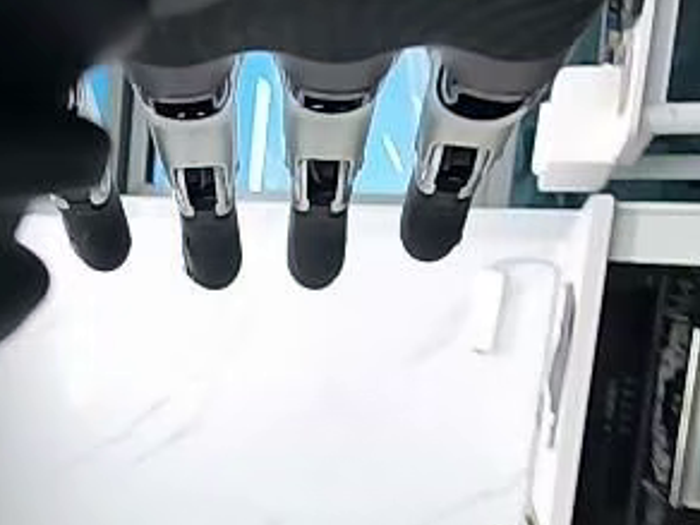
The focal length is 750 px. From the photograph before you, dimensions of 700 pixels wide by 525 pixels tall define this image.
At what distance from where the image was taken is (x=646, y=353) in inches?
61.58

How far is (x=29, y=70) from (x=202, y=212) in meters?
0.11

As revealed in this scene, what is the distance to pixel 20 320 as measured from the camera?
6.7 cm

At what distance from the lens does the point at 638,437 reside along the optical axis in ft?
5.08

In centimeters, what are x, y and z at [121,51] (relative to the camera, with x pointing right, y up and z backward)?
(-2.0, 1.8, -6.7)

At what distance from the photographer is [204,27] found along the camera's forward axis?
0.266ft

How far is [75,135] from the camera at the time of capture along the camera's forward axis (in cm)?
6.5

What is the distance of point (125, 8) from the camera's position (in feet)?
0.21

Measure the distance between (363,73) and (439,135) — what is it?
0.03 metres

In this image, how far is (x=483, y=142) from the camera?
14.0 centimetres

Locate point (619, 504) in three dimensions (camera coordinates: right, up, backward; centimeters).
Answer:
(53.6, -48.9, -153.7)

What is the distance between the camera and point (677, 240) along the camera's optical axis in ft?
5.19

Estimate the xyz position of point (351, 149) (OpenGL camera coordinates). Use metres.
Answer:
(0.000, 0.021, -0.153)

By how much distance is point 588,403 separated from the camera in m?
1.57
